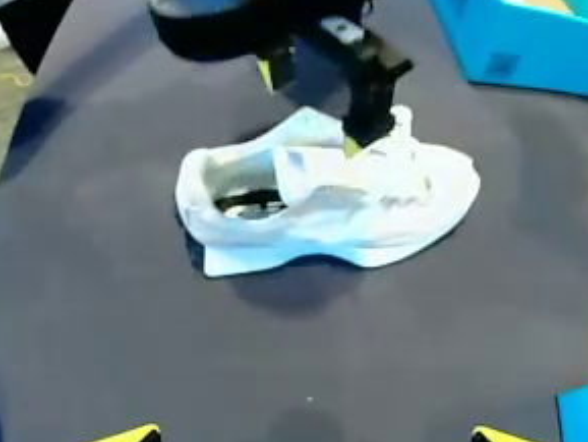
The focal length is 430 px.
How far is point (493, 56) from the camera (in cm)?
46.4
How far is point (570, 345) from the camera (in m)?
0.390
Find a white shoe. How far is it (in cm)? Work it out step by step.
Location: (373, 206)
Edge pixels: (322, 115), (331, 256)
Size in pixels = sqrt((331 - 322)^2 + (256 - 115)^2) = 141 px
Real size: about 12.3 cm
Distance = focal length * real size / size in pixels = 430 * 12.3 / 141 = 37.5 cm
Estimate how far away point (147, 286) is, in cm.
40.3
